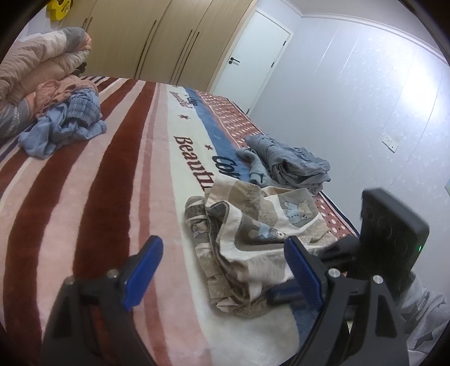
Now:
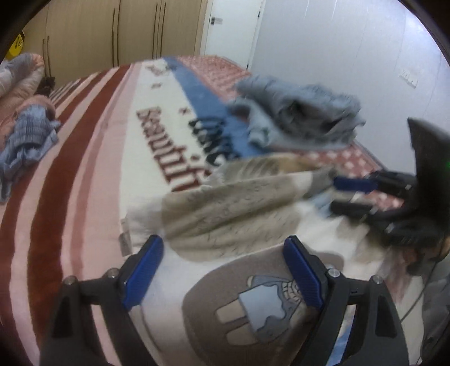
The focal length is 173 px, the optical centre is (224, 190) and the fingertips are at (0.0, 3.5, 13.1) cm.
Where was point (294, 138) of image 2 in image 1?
[279, 183]
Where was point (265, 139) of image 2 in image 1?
[260, 180]
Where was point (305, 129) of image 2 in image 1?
[286, 178]
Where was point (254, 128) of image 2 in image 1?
[254, 172]
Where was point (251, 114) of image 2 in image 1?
[254, 163]
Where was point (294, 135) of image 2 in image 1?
[279, 181]
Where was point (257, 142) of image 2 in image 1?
[256, 181]
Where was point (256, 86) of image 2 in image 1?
[261, 144]
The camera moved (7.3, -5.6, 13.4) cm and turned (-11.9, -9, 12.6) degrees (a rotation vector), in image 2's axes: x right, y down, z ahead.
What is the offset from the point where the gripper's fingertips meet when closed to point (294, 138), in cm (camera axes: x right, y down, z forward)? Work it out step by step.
Same point in image 1: (279, 183)
Lens distortion: too large to triangulate
Depth by eye ≈ 25.4 cm
Right of the camera ≈ 11.5 cm
Down from the camera ≈ -8.4 cm
Offset = (right, down, depth) - fingertips = (11.5, -8.4, 25.4) - (0.0, 3.5, 13.1) = (11.5, -11.9, 12.3) cm
Between the fingers? no
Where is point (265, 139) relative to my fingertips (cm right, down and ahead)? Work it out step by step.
Same point in image 1: (260, 180)
Lens distortion: small
Corrected for the turn = (260, 180) rotated by (11.9, 9, -12.6) degrees = (284, 130)
Shift in x = 284 - 265 = 19 px
Pixels from centre = 284 - 224 = 60 px
Depth = (focal length · move right - pixels from centre · move ahead) / shift = (173 · 7.3 - 60 · 13.4) / 19 = (1262.9 - 804) / 19 = 458.9 / 19 = 24.2 cm
Right of the camera ≈ 6.0 cm
Down from the camera ≈ -7.6 cm
Offset = (right, down, depth) - fingertips = (6.0, -7.6, 24.2) - (0.0, 3.5, 13.1) = (6.0, -11.1, 11.1) cm
Between the fingers? no
